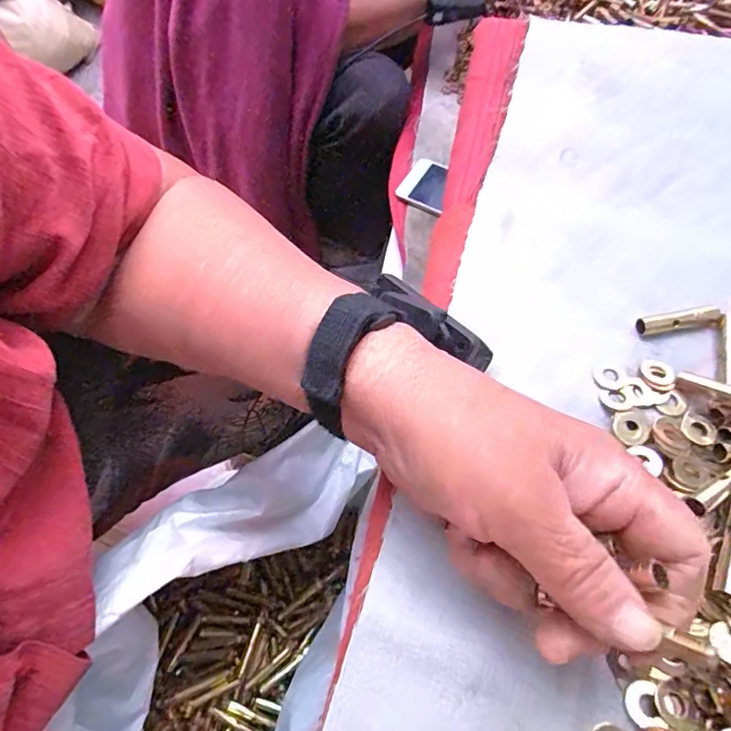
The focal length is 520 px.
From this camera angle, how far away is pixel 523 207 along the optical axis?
32.0cm

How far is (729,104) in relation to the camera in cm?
36.3

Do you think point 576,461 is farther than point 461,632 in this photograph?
No

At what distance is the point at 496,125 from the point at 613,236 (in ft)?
0.368

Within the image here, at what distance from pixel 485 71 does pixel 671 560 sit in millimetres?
354

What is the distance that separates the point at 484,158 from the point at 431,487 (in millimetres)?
249

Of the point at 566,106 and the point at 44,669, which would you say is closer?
the point at 44,669

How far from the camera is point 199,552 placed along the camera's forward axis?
0.340 metres

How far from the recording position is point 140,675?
38.9 centimetres

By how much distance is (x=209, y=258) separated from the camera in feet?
0.852

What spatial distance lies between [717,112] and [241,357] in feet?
1.209

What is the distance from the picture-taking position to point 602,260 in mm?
314

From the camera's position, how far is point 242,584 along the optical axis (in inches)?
20.92

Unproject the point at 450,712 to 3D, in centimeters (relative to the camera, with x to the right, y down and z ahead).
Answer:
(3.4, 13.8, 20.7)

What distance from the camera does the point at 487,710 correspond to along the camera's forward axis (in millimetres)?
207

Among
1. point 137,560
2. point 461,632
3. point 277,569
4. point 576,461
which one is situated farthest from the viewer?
point 277,569

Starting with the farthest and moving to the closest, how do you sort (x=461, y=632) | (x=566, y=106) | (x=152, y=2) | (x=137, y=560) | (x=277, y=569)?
(x=152, y=2) > (x=277, y=569) > (x=566, y=106) > (x=137, y=560) > (x=461, y=632)

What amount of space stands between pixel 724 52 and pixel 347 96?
0.426 metres

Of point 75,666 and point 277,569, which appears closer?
point 75,666

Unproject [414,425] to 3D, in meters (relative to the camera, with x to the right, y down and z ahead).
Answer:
(0.018, 0.021, 0.185)

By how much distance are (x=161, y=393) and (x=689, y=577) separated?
11.46 inches

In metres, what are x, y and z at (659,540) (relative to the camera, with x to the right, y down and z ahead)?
(0.099, 0.059, 0.174)

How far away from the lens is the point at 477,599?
0.733 ft
